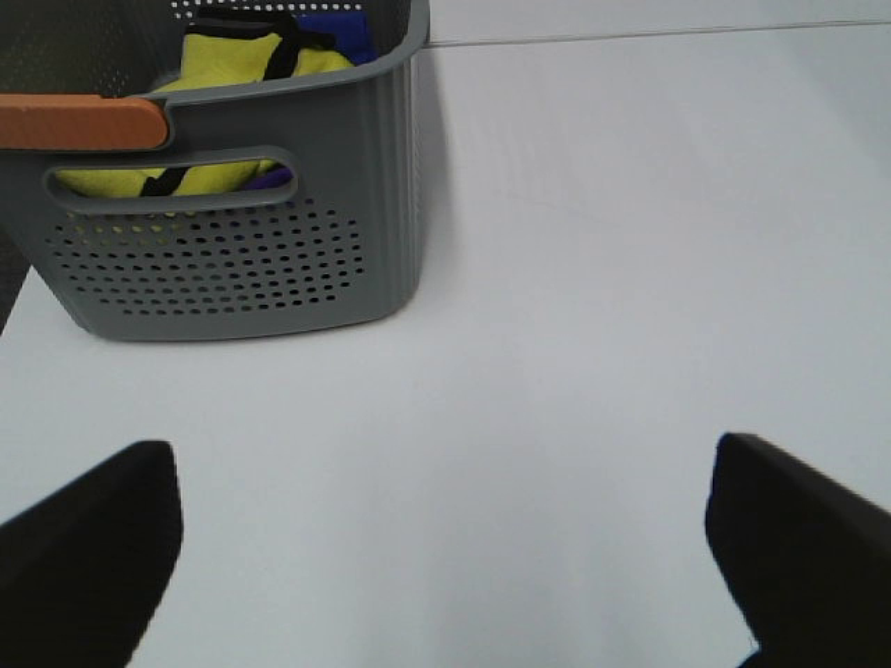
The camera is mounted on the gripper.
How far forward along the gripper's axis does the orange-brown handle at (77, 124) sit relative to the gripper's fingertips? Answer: Something like 7.6 inches.
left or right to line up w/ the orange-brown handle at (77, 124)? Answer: Left!
